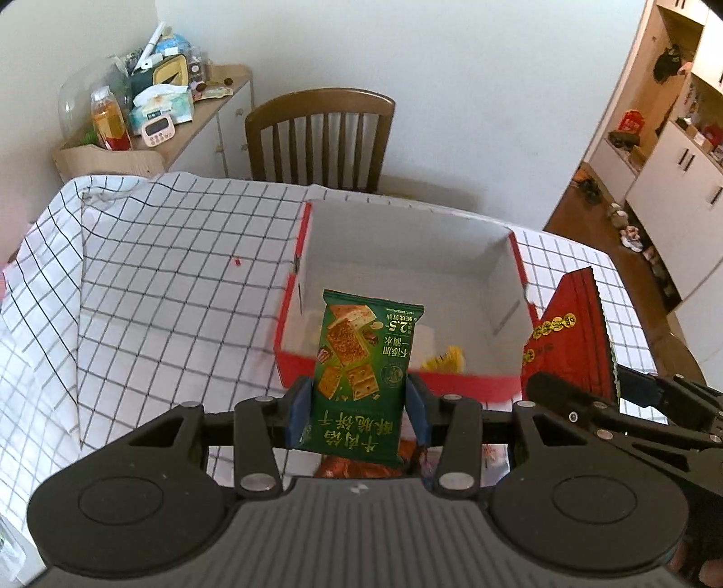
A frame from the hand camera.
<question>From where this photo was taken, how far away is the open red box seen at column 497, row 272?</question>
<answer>Approximately 46.0 cm.</answer>
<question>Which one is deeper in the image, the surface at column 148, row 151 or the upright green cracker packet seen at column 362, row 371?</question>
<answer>The surface at column 148, row 151.</answer>
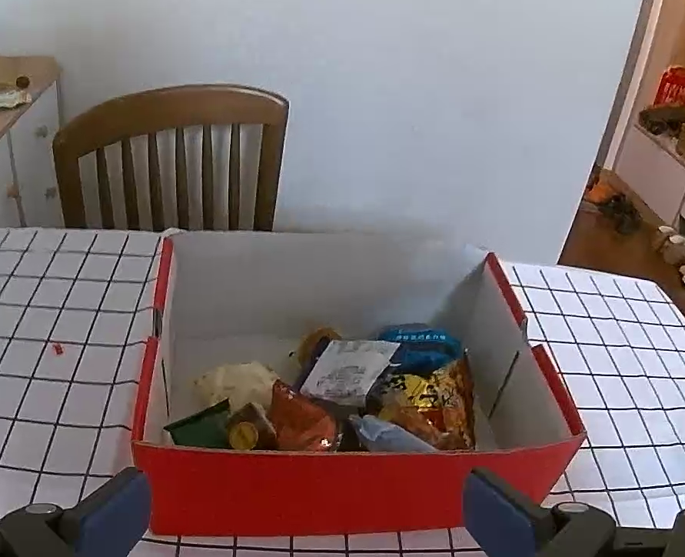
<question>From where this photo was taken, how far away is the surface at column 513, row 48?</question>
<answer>Approximately 117.8 cm.</answer>
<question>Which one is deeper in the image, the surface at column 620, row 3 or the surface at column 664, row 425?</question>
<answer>The surface at column 620, row 3.</answer>
